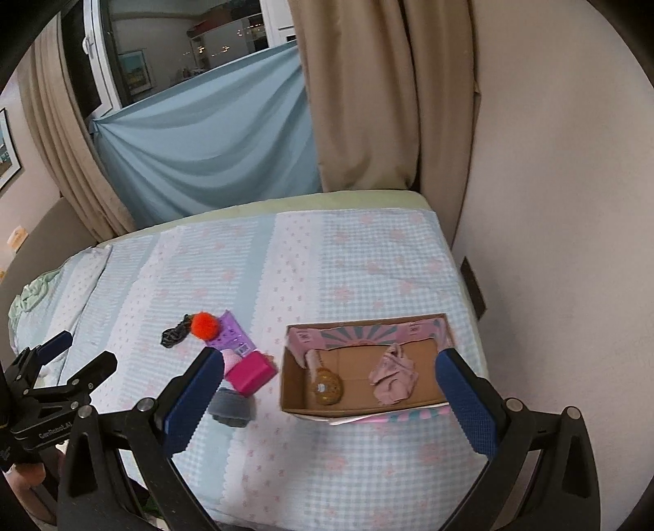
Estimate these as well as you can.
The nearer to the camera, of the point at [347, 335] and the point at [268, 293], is the point at [347, 335].
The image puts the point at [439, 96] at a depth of 23 inches.
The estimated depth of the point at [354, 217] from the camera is 31 inches.
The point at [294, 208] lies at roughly 34 inches from the camera.
